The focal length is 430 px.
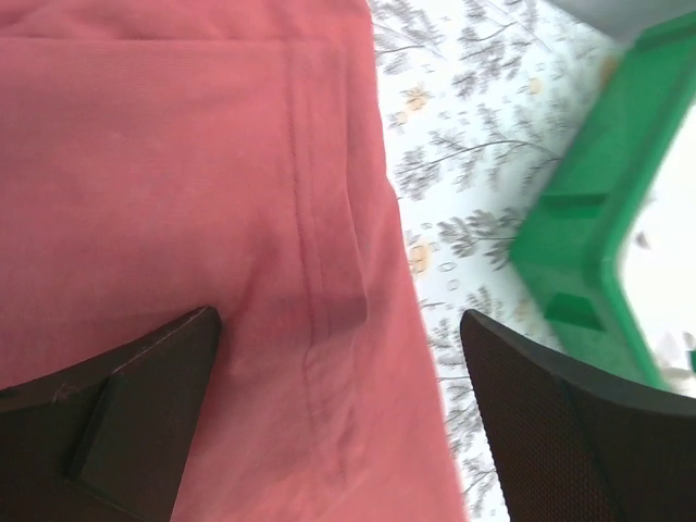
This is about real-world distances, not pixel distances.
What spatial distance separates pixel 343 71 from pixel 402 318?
10.8 centimetres

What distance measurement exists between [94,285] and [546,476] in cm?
12.9

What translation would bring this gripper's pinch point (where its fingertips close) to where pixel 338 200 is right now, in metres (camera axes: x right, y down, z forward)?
(0.001, -0.043, 0.019)

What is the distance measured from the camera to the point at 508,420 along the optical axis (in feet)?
0.345

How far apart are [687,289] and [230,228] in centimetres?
37.3

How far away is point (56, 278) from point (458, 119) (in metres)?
0.185

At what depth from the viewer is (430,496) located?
22.0cm

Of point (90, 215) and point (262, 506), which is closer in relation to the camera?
point (90, 215)

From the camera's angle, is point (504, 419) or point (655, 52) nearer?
point (504, 419)

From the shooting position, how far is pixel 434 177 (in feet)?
0.683

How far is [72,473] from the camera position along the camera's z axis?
0.229 ft

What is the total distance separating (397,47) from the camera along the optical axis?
0.186 metres

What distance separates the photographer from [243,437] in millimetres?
157

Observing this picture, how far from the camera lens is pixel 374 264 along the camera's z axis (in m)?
0.182

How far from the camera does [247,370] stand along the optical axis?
6.08 inches

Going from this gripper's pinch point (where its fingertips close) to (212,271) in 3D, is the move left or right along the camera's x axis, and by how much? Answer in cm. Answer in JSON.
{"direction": "left", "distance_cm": 4.2}

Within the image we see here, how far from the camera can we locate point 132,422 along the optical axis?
90mm

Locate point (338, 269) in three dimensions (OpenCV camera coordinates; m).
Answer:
(0.000, 0.002, 0.169)

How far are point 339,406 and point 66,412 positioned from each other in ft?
0.408

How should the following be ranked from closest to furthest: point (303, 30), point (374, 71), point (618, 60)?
point (303, 30)
point (374, 71)
point (618, 60)

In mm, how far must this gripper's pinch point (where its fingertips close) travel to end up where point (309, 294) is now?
18

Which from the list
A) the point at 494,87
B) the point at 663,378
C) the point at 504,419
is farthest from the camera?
the point at 663,378

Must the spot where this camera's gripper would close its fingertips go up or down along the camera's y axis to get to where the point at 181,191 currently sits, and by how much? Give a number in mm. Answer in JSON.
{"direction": "up", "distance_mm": 42}

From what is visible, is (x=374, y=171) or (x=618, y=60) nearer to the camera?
(x=374, y=171)

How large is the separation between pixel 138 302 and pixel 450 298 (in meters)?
0.153

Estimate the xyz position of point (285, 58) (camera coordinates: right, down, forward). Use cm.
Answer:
(-2.0, -7.5, 15.3)

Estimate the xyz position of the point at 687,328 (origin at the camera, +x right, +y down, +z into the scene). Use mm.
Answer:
(295, 54, 357)
